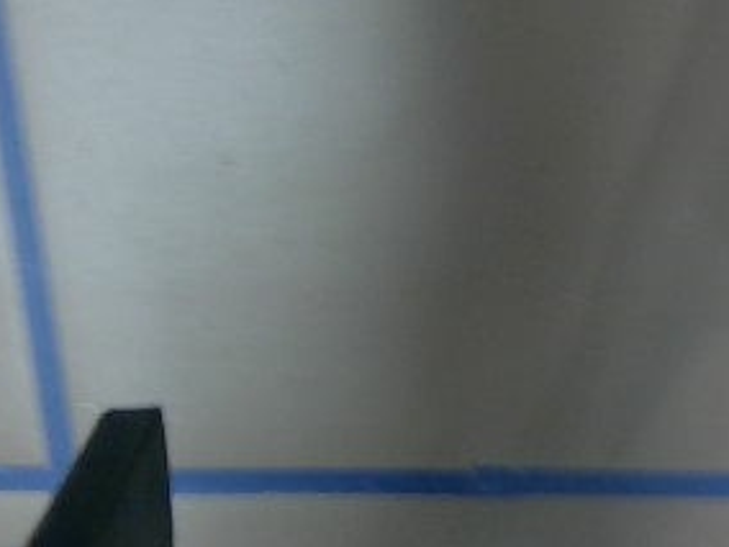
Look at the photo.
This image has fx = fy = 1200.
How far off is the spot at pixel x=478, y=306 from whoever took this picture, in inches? Close to 14.8 in.
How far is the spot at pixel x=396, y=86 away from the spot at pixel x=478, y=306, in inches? My estimate is 3.0 in.
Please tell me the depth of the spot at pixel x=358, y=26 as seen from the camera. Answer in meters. The spot at pixel x=358, y=26 sits about 0.341 m away.
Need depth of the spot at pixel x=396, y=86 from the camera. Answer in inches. Estimated at 13.7 in.
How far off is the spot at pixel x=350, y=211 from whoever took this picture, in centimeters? About 36.7 cm from the camera.
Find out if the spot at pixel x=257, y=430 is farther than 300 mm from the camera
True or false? True.
